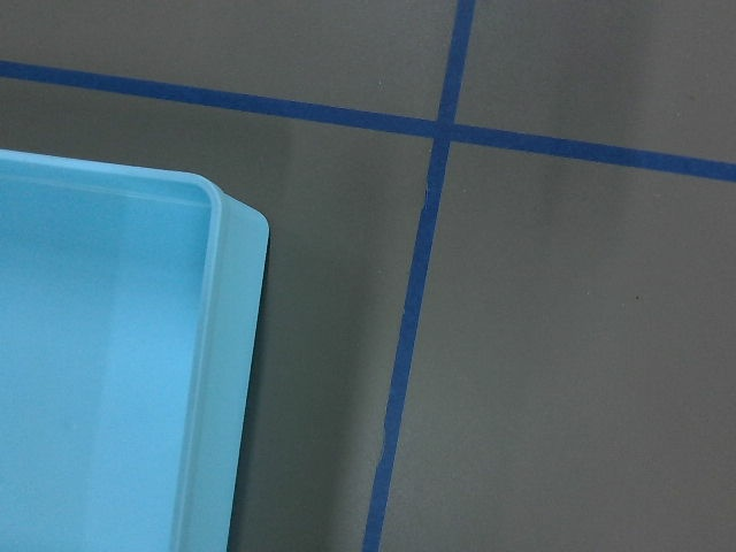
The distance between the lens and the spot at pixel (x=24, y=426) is 354 mm.
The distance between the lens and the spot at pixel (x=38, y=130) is 347 mm.
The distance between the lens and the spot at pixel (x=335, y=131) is 329 mm.
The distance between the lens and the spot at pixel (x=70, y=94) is 344 mm.
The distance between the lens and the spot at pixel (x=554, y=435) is 324 mm.
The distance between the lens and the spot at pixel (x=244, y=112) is 334 mm.
